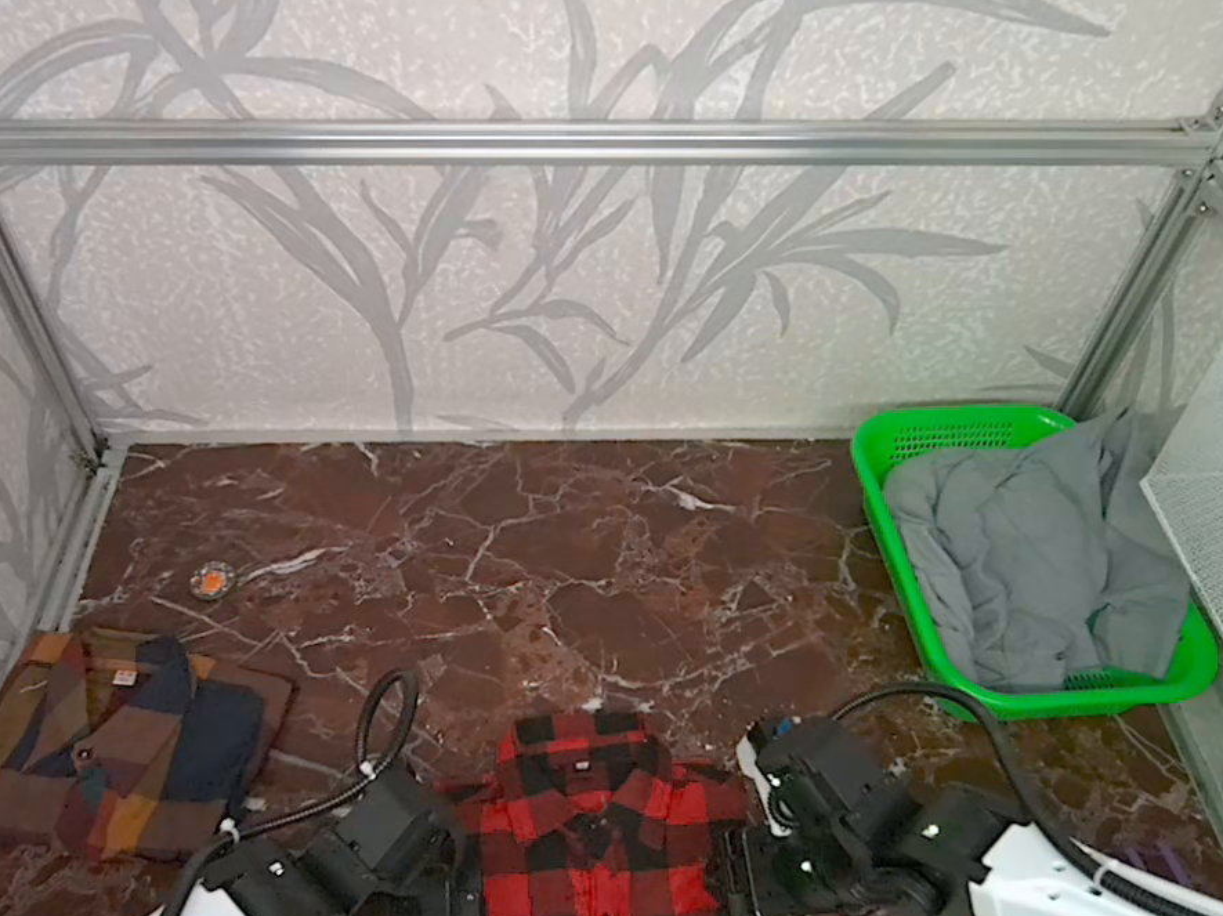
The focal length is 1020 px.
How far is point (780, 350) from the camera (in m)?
1.202
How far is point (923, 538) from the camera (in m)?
1.036
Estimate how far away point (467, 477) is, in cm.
121.9
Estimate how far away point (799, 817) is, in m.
0.691
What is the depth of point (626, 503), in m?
1.193
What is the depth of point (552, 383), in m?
1.239
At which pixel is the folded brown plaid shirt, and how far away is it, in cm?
(86, 685), 96.9 cm
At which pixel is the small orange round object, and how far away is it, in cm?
(209, 580), 110.2 cm
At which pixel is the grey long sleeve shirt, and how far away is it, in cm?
(1048, 560), 109.7 cm
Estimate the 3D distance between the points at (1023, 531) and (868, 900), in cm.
61.8
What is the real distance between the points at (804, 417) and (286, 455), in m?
0.647
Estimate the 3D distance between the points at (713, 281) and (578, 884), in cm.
65.7
